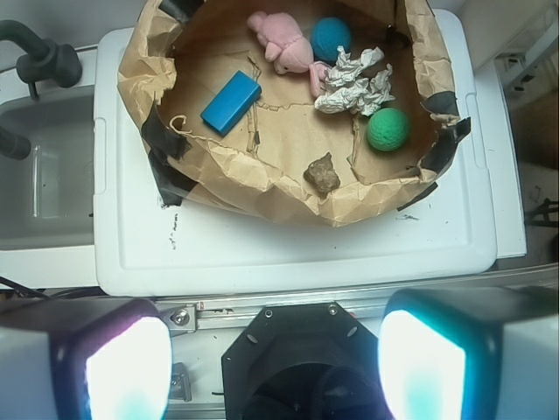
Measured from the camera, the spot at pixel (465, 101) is 0.287 m away.
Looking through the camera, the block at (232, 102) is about 0.280 m away.
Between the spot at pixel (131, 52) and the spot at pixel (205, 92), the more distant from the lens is the spot at pixel (205, 92).
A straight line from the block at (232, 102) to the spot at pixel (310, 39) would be 0.102 m long.
